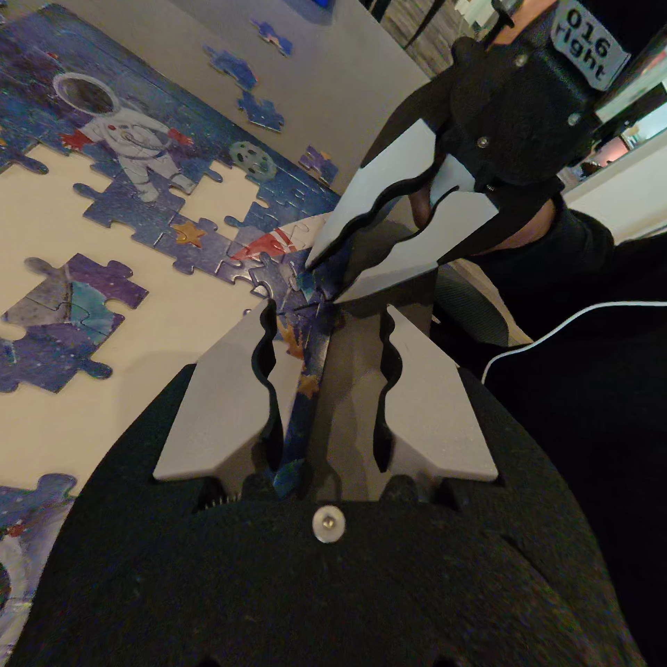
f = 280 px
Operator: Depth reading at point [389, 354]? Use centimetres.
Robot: 10.4 centimetres
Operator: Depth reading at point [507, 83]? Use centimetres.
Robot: 14.1 centimetres
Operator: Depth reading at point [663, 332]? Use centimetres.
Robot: 18.0 centimetres
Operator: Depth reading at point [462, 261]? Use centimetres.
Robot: 53.3 centimetres
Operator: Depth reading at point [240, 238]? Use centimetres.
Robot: 17.2 centimetres
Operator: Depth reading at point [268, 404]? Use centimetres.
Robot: 7.8 centimetres
